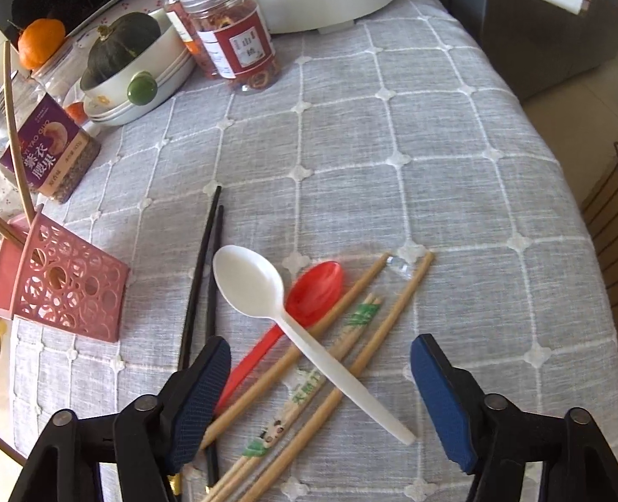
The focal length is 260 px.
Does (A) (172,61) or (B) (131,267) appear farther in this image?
(A) (172,61)

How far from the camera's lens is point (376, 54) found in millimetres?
258

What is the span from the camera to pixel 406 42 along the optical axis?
0.258 m

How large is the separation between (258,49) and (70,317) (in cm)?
26.9

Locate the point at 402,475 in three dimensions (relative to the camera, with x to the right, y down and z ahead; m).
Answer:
(0.050, 0.124, 0.133)

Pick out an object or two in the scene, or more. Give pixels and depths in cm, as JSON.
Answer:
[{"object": "red spoon", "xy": [315, 286], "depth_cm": 18.3}, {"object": "holder", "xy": [62, 282], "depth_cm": 16.6}, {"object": "white plastic spoon", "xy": [277, 302], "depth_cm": 18.5}]

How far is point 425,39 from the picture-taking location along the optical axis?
25.5 centimetres

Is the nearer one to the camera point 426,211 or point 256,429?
point 256,429

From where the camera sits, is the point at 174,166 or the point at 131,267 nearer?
the point at 131,267

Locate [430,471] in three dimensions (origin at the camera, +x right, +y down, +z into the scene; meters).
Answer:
(0.066, 0.122, 0.129)

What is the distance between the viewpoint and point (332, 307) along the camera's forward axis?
0.179 m

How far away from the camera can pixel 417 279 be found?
17.3 centimetres

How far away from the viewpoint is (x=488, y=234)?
17.4 centimetres

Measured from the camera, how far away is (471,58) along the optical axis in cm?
23.0

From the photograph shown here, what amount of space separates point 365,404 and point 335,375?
23mm

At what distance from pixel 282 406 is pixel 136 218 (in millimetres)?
206

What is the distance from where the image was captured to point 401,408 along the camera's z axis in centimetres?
15.0

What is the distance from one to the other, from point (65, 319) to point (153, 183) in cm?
15.2
